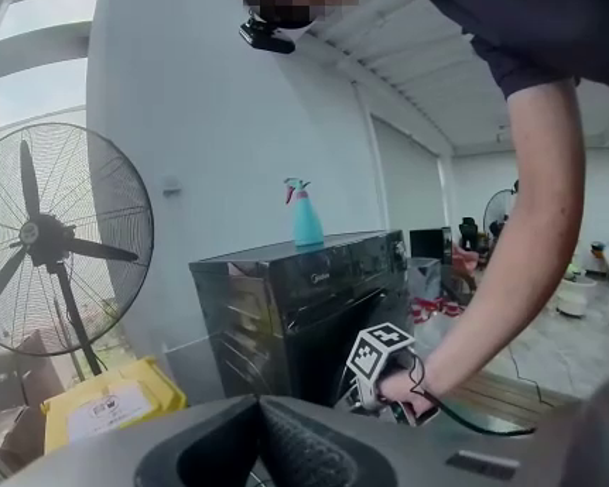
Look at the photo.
Can you tell how far pixel <218, 150> is from the camera? Answer in inches. Answer in a sentence.
It's roughly 44.9 inches from the lens.

How far off is pixel <272, 113> from whoever took this picture? Answer in inches. Tell me briefly.
Around 56.1 inches.

How far does the camera sit from pixel <69, 170>? Answer in inches. Answer in a sentence.
I'd estimate 18.6 inches.

pixel <291, 95> or pixel <375, 237> nearer to camera
Tell me briefly.
Going with pixel <375, 237>.

Let me know the depth of pixel <166, 411>. Answer in inches. Tell me briefly.
12.5 inches or so.

how far away is pixel <110, 384> from the camera in this shot
Answer in inches. Tell me briefly.
Estimated at 14.3 inches.

